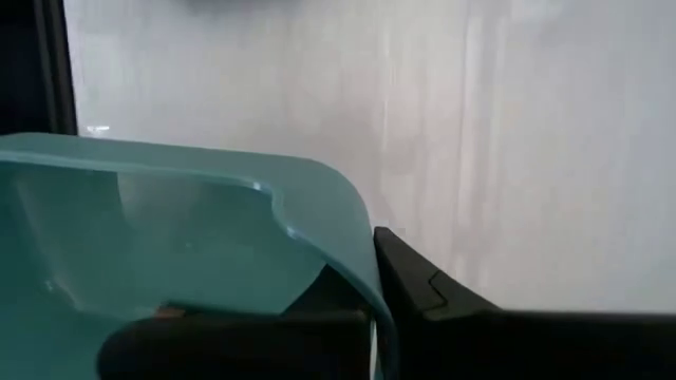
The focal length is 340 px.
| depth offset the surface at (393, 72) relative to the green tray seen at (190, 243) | 122 mm |
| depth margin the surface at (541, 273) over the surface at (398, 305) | 218 mm |
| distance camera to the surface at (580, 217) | 281 mm |
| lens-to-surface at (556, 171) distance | 274 mm |
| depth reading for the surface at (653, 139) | 267 mm |
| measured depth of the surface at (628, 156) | 270 mm |
